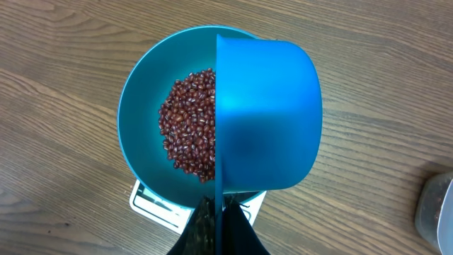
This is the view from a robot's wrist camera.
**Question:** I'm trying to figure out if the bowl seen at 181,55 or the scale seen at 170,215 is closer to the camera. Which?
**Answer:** bowl

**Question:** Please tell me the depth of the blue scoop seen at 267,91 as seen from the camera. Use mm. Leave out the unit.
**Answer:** 91

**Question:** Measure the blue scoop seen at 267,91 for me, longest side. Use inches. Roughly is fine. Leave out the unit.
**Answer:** 3

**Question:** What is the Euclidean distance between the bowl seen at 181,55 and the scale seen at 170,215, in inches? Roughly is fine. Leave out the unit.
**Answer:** 7

